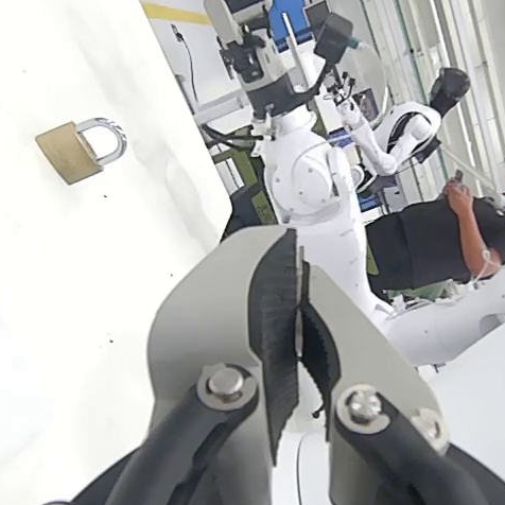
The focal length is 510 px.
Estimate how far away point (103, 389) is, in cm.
37.4
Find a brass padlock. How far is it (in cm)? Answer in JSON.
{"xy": [66, 147], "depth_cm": 39.9}
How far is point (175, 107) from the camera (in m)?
0.779
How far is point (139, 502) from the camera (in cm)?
7.3
